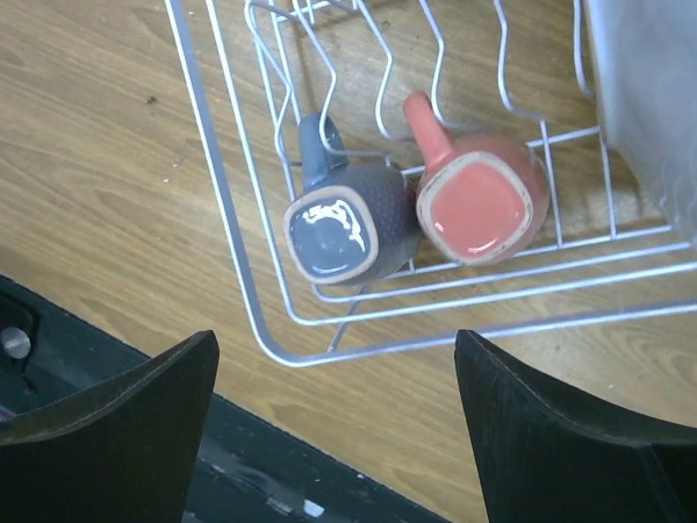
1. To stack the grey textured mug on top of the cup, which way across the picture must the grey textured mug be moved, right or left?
right
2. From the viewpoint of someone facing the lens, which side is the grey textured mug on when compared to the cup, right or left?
right
